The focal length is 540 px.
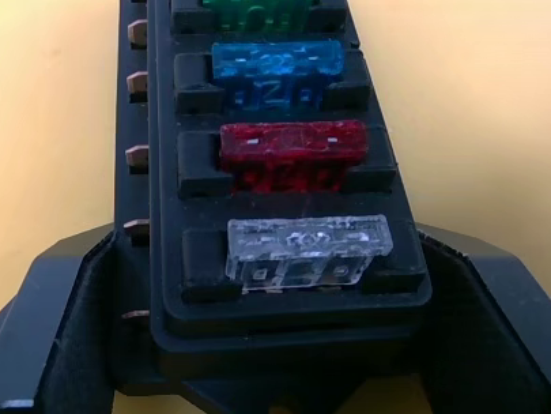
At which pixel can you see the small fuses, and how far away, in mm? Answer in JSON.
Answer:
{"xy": [276, 75], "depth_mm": 91}

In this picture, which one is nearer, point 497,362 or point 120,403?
point 497,362

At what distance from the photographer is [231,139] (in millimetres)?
80

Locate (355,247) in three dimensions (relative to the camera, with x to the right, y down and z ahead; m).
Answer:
(0.010, 0.005, 0.073)

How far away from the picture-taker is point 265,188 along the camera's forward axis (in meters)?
0.084

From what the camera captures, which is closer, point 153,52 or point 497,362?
point 497,362

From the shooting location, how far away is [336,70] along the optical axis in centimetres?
9.3

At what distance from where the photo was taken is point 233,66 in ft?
0.296

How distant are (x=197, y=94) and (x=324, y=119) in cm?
2.3

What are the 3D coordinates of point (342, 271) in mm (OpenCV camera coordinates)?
(9, 9, 75)

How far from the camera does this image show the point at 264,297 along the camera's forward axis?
76mm

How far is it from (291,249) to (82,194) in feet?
0.188

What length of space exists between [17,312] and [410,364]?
0.060m

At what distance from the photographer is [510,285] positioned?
0.237 ft

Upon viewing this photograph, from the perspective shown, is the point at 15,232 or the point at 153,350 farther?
the point at 15,232

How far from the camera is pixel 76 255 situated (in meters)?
0.074

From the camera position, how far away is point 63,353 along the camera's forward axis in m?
0.060

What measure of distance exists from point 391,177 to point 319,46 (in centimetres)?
2.7
